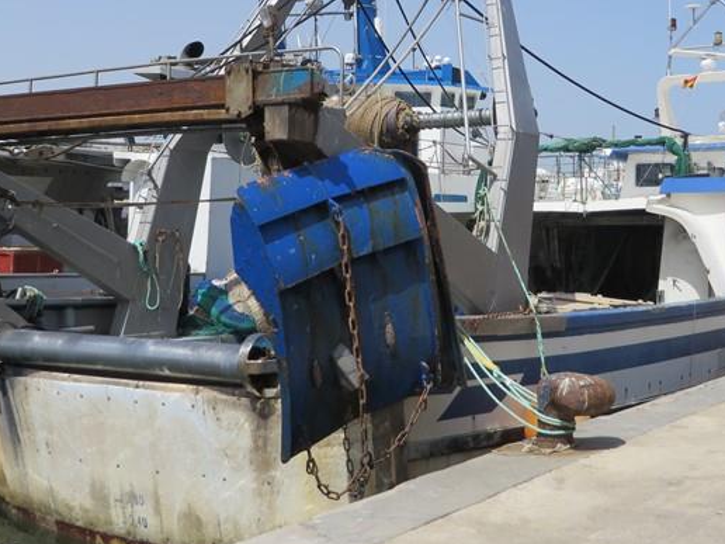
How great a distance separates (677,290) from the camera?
1211 cm

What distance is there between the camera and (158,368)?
6908 millimetres

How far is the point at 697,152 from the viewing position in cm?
1746

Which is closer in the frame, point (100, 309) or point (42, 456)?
point (42, 456)

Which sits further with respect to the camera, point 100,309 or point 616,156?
point 616,156

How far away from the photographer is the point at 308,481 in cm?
666

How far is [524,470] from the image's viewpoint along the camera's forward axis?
6025 millimetres

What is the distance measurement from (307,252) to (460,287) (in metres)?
2.23

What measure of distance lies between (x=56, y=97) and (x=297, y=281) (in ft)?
8.47

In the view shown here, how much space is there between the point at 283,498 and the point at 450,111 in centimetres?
418

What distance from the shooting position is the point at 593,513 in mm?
5178

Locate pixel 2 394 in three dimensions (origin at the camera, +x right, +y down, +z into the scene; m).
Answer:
(-2.71, 0.91, 7.91)

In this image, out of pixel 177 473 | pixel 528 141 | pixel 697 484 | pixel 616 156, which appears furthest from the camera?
pixel 616 156

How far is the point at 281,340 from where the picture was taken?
576cm

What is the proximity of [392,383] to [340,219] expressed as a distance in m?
1.12

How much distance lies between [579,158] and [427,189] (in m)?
7.14

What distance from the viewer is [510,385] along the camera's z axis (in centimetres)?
696

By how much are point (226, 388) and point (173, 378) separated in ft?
1.49

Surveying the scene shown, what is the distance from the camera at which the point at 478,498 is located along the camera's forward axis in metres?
5.45

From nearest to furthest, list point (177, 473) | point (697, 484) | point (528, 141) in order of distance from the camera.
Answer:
1. point (697, 484)
2. point (177, 473)
3. point (528, 141)

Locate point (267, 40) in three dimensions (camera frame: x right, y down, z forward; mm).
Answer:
(-594, -1455, 6371)

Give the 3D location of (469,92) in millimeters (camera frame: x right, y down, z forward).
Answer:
(1943, -3253, 18239)

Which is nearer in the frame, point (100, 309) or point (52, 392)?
point (52, 392)
